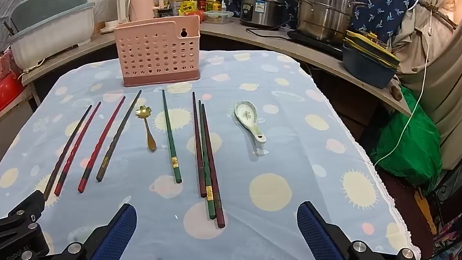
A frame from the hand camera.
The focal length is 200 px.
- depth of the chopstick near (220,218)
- roughly 201 mm
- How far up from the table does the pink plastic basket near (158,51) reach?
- roughly 144 mm
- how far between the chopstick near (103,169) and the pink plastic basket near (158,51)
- roughly 272 mm
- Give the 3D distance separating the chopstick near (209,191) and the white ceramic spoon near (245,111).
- roughly 174 mm
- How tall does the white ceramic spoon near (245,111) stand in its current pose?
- roughly 21 mm
